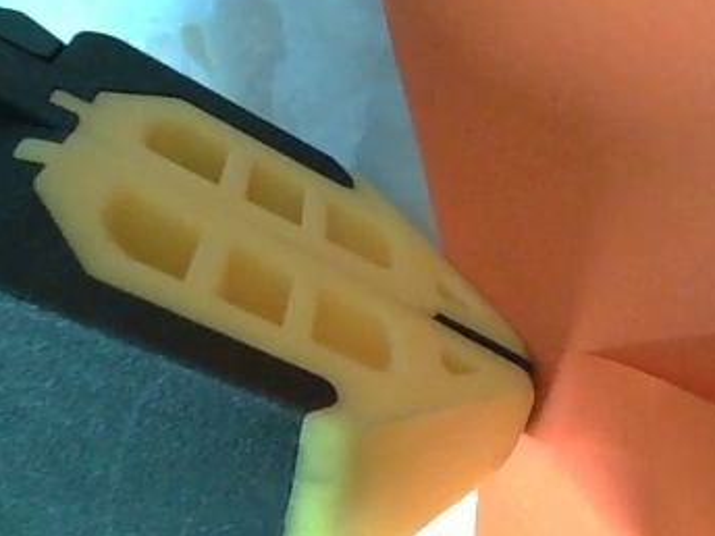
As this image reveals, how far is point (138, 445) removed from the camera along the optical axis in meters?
0.074

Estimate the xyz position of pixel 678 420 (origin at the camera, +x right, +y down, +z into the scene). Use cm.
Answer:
(3.6, 1.7, 8.9)

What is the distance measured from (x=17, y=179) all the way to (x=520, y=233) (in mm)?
58

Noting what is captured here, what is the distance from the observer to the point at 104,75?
0.100 meters

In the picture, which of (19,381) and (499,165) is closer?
(19,381)

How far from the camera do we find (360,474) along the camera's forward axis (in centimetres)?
8.0

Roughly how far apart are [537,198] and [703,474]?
38 mm

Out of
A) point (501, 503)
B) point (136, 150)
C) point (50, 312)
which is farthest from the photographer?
point (501, 503)

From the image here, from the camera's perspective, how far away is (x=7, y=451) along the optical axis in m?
0.075

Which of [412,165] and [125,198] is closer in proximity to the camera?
[125,198]

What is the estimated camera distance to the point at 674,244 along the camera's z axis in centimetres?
8.5

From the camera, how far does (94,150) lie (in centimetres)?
8.8

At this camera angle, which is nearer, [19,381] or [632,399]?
[19,381]

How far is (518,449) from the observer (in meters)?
0.112

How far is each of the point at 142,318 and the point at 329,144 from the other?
0.226 feet

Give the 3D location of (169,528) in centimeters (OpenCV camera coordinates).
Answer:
(-1.8, 2.5, 8.1)

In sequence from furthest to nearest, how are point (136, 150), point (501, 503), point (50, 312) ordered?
1. point (501, 503)
2. point (136, 150)
3. point (50, 312)

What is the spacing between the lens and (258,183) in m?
0.104

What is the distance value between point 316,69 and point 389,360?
0.062m

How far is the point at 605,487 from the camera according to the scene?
10.0cm

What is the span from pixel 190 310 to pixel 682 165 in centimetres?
5.1

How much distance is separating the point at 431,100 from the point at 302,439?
5.5 cm

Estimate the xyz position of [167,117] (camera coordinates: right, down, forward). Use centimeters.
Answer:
(-2.2, -1.8, 10.0)
